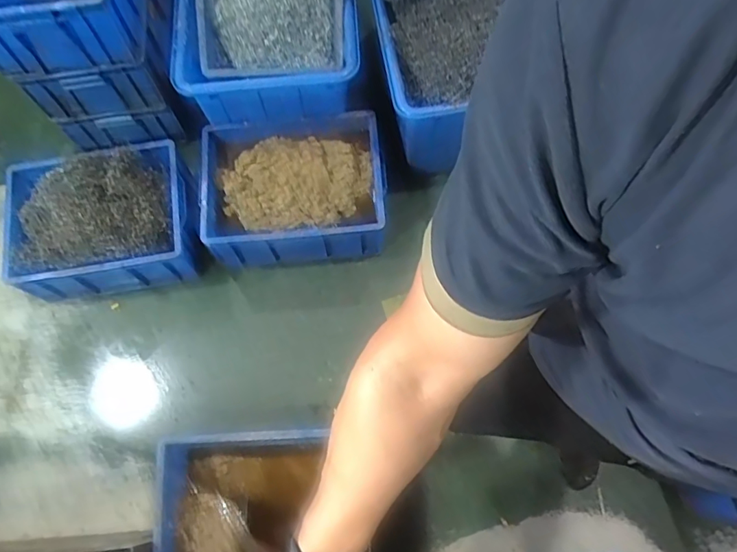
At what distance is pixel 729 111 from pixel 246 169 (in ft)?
4.09

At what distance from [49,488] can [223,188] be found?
0.90m

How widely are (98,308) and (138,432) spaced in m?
0.36

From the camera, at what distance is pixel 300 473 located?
1223 mm

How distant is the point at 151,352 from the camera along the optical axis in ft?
4.47

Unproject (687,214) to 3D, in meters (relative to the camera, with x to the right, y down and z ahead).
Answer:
(0.126, -0.023, 0.213)

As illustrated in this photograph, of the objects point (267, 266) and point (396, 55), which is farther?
point (267, 266)

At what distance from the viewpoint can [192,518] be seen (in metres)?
1.12

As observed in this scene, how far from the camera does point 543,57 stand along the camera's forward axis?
0.21 meters

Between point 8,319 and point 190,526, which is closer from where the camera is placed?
point 190,526

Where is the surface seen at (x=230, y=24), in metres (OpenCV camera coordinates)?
(-0.332, -0.591, 1.246)

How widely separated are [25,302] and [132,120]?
0.58 meters

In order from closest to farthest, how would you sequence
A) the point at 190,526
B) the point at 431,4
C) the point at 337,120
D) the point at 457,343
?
the point at 457,343
the point at 190,526
the point at 431,4
the point at 337,120

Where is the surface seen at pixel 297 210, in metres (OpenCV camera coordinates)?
(-0.185, -0.164, 1.310)

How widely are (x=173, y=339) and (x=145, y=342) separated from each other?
0.08 m

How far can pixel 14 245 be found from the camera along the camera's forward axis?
122.9 centimetres

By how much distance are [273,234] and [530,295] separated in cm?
105.2

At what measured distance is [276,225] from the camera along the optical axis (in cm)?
132.1

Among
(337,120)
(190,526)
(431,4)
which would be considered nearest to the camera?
(190,526)

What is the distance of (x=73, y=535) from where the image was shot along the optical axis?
1180mm

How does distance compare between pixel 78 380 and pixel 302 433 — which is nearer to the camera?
pixel 302 433

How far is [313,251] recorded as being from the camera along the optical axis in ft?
4.67

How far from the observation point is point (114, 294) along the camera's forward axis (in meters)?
1.40
